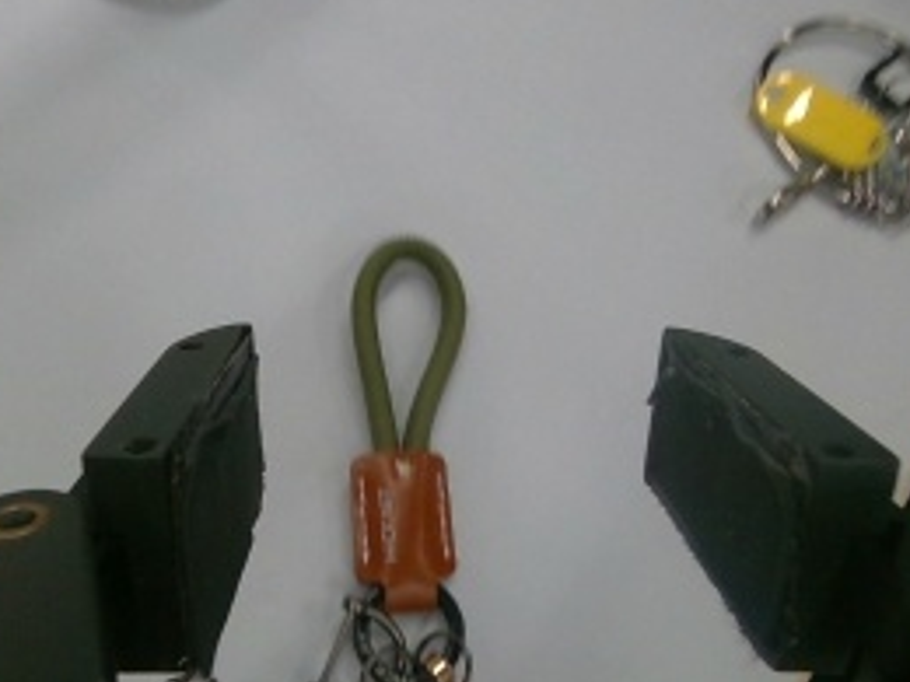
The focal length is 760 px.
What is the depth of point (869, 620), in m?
0.079
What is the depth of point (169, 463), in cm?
7.7
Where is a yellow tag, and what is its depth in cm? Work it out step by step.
Pixel: (827, 124)
Edges: (760, 87), (879, 154)
Apparent size = √((879 − 760)² + (154 − 87)²) = 137 px
Physical size ≈ 4.7 cm
Distance from the camera = focal length × physical size ÷ apparent size = 760 × 4.7 ÷ 137 = 26.1 cm
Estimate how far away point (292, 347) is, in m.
0.212
